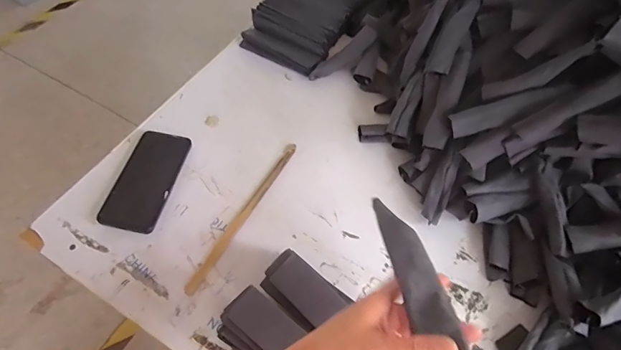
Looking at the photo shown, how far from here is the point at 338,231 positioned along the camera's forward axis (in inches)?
22.80

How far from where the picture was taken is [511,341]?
1.630ft

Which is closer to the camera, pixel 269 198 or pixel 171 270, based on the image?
pixel 171 270

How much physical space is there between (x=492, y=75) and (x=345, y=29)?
32.1 centimetres

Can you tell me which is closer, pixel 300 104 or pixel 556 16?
pixel 556 16

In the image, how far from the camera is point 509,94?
0.538 metres

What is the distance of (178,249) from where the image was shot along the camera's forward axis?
21.70 inches

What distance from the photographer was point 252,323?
1.526 feet

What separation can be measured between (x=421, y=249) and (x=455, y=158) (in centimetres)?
27.6

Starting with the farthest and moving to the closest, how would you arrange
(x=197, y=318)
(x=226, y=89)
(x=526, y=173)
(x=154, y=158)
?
1. (x=226, y=89)
2. (x=154, y=158)
3. (x=526, y=173)
4. (x=197, y=318)

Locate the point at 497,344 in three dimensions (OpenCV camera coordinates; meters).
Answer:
(0.233, 0.212, 0.506)

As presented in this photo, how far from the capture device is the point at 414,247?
343 millimetres

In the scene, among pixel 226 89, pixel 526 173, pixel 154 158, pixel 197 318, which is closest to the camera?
pixel 197 318

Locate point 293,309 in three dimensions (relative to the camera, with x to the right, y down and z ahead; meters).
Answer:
(-0.020, 0.159, 0.479)

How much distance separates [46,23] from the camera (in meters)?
2.013

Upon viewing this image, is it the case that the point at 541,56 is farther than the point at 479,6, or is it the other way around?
the point at 479,6

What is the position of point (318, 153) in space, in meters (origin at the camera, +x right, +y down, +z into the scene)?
(0.013, -0.035, 0.647)

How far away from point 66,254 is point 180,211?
0.153m

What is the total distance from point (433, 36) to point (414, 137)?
15.4 cm

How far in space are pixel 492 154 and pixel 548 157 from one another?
0.069 meters

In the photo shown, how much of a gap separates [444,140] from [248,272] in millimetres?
333

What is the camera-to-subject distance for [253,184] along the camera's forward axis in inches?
23.93

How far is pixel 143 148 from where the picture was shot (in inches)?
24.42
